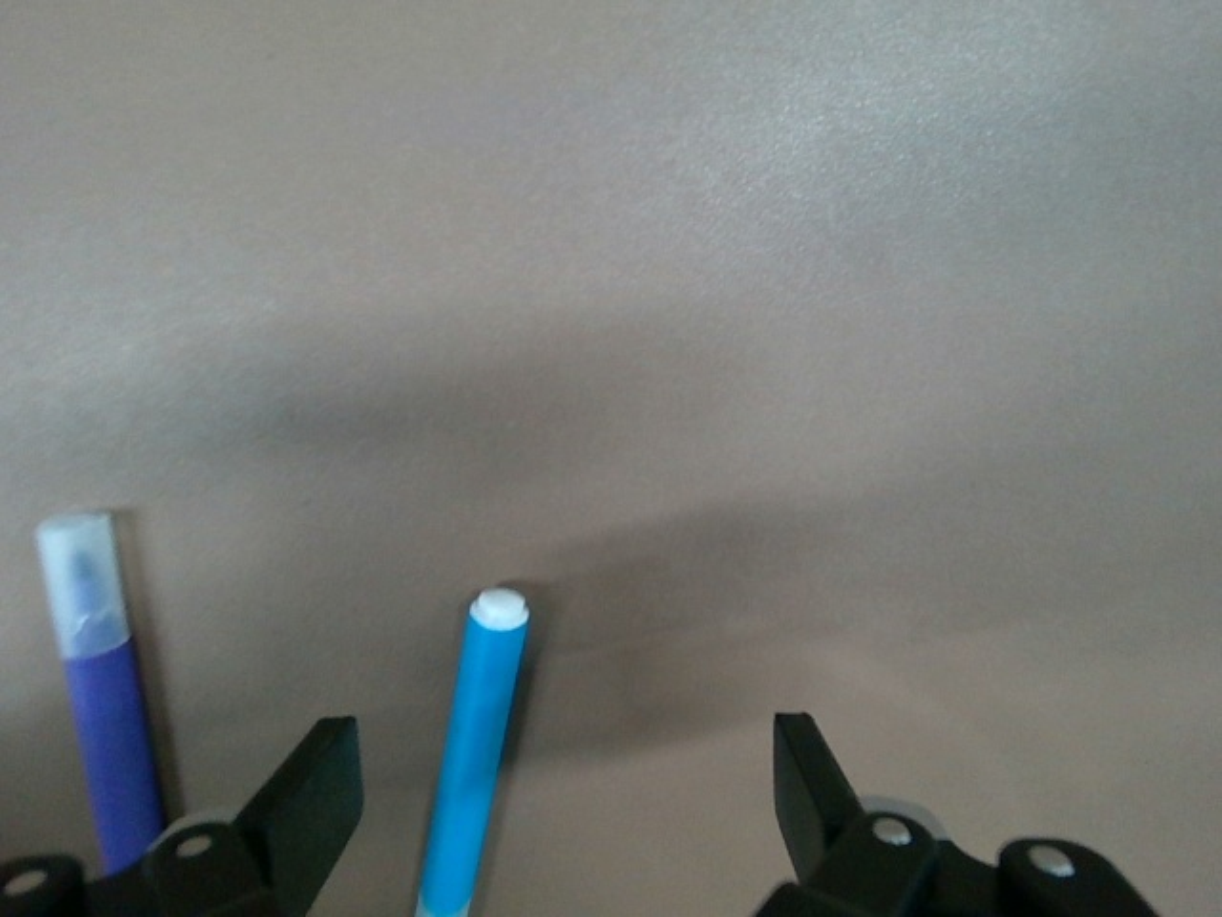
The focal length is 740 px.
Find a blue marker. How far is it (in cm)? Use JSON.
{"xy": [482, 744], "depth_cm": 20.1}
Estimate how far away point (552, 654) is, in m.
0.207
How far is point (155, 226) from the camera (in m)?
0.180
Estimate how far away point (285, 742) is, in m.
0.214
